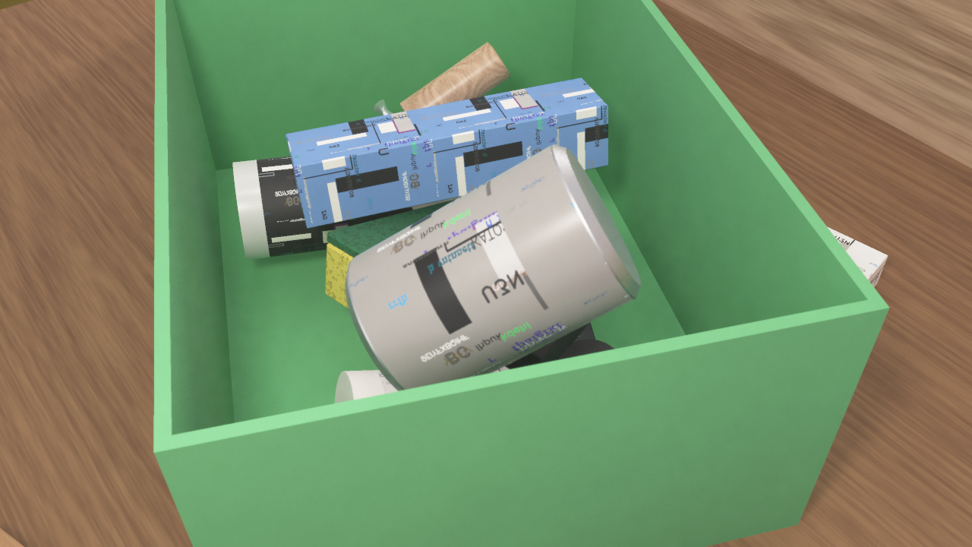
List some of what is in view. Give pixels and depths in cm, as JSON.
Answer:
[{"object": "box", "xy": [441, 149], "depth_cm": 54.2}, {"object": "can", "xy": [491, 275], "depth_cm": 37.6}]

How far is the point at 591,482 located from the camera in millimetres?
435

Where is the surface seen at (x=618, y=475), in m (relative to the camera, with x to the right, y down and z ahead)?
(0.061, 0.093, 0.436)

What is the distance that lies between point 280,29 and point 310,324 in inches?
8.44

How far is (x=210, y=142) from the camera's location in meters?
0.72

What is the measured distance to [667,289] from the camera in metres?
0.63

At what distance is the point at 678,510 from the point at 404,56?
400 millimetres

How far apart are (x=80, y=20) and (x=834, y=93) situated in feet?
2.37

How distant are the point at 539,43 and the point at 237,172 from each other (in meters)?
0.27

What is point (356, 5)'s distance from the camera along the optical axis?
67.4cm

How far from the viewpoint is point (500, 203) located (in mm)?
382

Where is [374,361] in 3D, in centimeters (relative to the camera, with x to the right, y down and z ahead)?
(-4.6, 3.6, 39.4)

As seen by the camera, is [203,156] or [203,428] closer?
[203,428]

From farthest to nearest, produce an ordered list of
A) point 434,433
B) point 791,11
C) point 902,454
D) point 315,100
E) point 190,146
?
point 791,11 → point 315,100 → point 190,146 → point 902,454 → point 434,433

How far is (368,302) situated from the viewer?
0.39 m

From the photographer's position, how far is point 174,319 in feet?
1.33

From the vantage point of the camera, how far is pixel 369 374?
0.46 m

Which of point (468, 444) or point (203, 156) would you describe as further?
point (203, 156)
